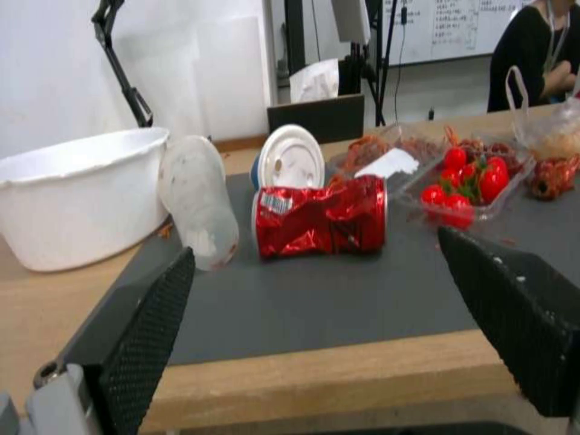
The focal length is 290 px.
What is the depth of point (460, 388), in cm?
19.0
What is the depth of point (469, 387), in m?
0.19
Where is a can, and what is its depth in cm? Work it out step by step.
Location: (320, 214)
Endpoints: (256, 220), (385, 214)
Span in pixels = √((385 − 256)² + (220 − 214)²) = 129 px
Physical span ≈ 12.4 cm
Depth = focal length × physical span / span in pixels = 290 × 12.4 / 129 = 27.9 cm
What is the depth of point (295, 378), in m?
0.20
